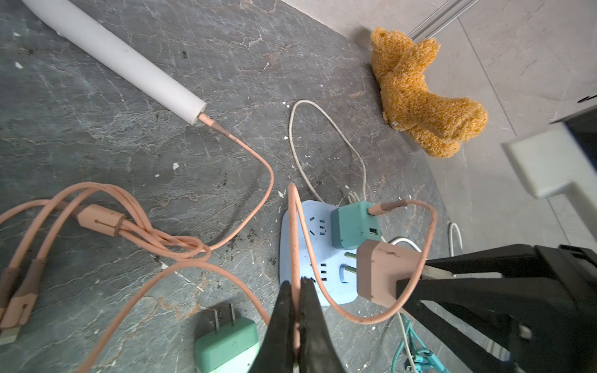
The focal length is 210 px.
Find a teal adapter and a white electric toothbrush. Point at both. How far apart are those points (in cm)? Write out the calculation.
Teal adapter: at (352, 226), depth: about 20.9 cm
White electric toothbrush: at (129, 64), depth: about 17.1 cm
Offset in the image plane: about 23.4 cm
Depth offset = 20.9 - 17.1 = 3.8 cm
Straight-line distance = sqrt(offset in the image plane^2 + depth offset^2) = sqrt(23.4^2 + 3.8^2) = 23.7 cm
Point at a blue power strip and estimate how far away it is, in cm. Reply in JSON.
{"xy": [322, 246], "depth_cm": 21.8}
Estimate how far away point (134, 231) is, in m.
0.142
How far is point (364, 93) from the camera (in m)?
0.468
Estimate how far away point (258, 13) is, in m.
0.326
